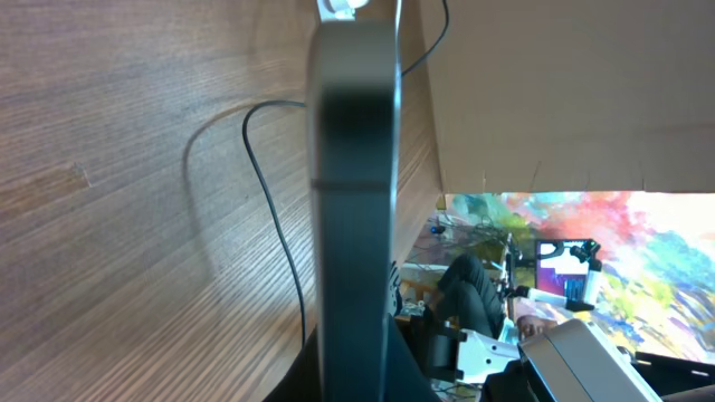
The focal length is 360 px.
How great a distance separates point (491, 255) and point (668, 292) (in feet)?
3.229

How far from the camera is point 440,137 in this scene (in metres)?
0.899

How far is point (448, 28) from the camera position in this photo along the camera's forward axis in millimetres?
764

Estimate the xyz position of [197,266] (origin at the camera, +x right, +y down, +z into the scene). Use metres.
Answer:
(-0.140, 0.056, 0.315)

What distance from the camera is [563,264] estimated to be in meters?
2.172

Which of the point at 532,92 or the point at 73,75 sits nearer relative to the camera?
the point at 73,75

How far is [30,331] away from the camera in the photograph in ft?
0.704

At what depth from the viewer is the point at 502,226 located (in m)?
2.360

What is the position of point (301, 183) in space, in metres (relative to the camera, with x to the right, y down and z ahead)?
(-0.069, -0.023, 0.439)

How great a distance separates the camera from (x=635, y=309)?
2.185 meters

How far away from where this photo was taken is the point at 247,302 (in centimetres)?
36.7

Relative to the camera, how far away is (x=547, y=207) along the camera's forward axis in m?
2.151

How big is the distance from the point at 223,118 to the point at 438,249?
225.9cm

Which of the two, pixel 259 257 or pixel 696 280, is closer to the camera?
pixel 259 257

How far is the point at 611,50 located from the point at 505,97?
0.198 metres

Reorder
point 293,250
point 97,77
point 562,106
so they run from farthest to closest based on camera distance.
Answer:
1. point 562,106
2. point 293,250
3. point 97,77

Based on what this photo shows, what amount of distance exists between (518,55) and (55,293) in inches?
31.66

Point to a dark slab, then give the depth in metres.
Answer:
(356, 168), 0.049 metres
